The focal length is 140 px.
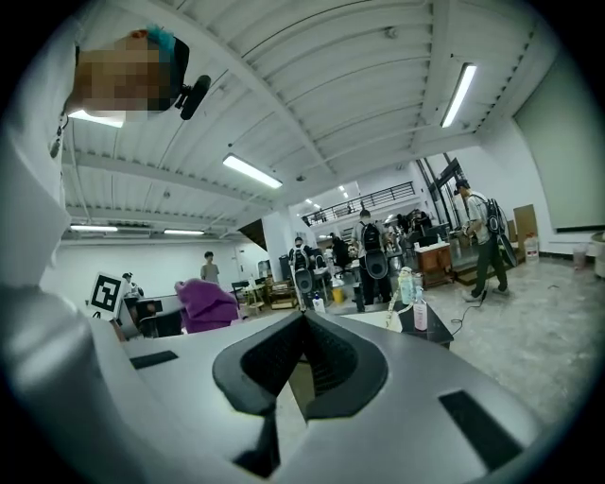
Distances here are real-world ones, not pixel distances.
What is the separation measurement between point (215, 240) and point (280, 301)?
334.7 cm

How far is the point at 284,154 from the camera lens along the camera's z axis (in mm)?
2169

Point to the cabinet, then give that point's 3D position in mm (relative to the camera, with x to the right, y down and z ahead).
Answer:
[421,333], at (478, 378, 419)

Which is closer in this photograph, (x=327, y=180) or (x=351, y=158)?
(x=351, y=158)

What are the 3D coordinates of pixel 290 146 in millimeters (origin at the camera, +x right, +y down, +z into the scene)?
(-196, -1474, 2030)

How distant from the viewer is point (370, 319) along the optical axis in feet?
2.46

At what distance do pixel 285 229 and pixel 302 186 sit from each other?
1158 mm

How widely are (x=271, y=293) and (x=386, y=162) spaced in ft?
13.89

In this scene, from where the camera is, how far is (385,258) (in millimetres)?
2046

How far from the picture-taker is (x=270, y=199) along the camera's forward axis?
12.327 ft

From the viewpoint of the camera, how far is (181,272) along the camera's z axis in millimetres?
3686

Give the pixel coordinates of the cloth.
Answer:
(205, 303)

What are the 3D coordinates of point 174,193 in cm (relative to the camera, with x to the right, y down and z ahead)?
(-249.9, -90.8, 215.2)

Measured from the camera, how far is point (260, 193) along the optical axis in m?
3.02

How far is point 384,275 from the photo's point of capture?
2.04 m

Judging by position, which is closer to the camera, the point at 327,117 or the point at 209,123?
the point at 209,123

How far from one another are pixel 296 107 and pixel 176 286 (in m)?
2.02

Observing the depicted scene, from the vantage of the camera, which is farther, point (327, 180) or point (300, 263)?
point (327, 180)

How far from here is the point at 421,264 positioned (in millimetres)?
2204
